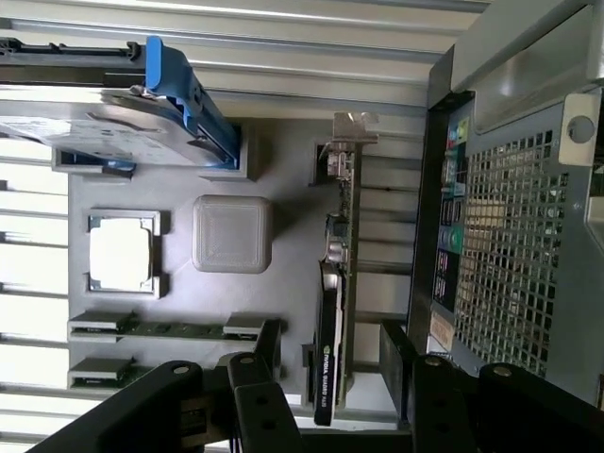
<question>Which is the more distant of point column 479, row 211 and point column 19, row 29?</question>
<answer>point column 19, row 29</answer>
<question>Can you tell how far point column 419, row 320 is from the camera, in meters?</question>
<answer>0.268</answer>
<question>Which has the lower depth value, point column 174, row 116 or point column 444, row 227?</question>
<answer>point column 174, row 116</answer>
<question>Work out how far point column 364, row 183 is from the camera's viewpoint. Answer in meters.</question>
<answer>0.280</answer>
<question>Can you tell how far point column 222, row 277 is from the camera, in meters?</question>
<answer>0.280</answer>
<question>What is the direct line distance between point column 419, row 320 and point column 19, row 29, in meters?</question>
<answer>0.369</answer>
